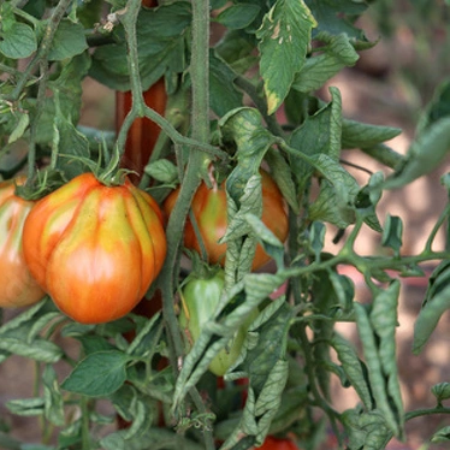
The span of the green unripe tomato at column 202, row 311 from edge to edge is 4.5 cm.
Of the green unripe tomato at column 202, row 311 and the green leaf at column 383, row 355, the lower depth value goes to the green leaf.
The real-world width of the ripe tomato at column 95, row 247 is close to 8.2 cm.
